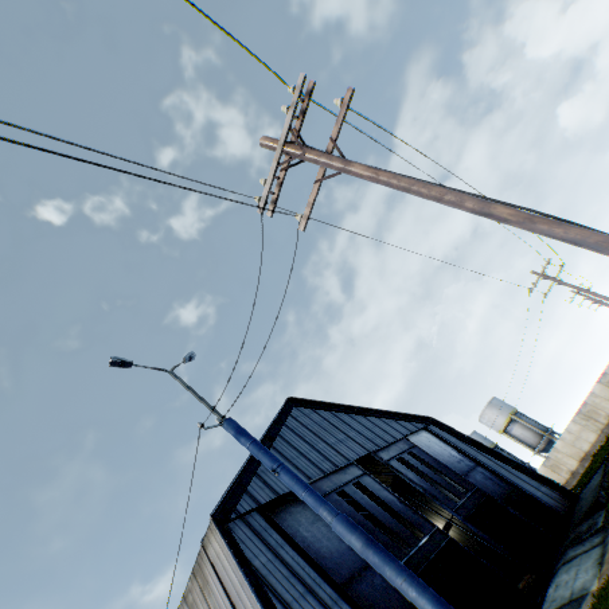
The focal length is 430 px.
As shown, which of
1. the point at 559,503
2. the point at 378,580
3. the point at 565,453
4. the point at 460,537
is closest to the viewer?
the point at 378,580

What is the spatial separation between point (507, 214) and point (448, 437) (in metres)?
30.3

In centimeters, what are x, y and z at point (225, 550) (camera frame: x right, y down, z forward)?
(-293, 910, 1486)

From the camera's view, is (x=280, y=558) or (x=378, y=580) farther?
(x=378, y=580)

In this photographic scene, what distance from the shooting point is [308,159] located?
766 centimetres

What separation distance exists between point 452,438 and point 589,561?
14617 millimetres

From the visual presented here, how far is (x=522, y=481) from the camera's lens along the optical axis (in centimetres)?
2972

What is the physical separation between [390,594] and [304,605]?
445 centimetres

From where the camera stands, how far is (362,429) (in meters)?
28.5

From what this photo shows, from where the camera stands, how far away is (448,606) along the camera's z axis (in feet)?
17.0

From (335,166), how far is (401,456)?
23.2 metres

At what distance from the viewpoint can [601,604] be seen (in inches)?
462

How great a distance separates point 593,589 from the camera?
50.4 feet

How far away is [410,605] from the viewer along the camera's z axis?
16.2 m

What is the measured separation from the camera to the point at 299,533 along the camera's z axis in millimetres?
17793

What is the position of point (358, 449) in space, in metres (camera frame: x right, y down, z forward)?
(3.28, 8.95, 25.67)

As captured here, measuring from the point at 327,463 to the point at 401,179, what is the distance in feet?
64.1

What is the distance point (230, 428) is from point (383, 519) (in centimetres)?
1558

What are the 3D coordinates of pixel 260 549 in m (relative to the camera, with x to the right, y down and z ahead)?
(-1.71, 9.43, 15.54)

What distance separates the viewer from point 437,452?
29.3 meters

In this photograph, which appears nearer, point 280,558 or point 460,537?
point 280,558

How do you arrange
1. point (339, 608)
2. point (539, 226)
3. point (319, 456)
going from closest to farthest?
point (539, 226) → point (339, 608) → point (319, 456)

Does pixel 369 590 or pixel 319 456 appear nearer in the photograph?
pixel 369 590
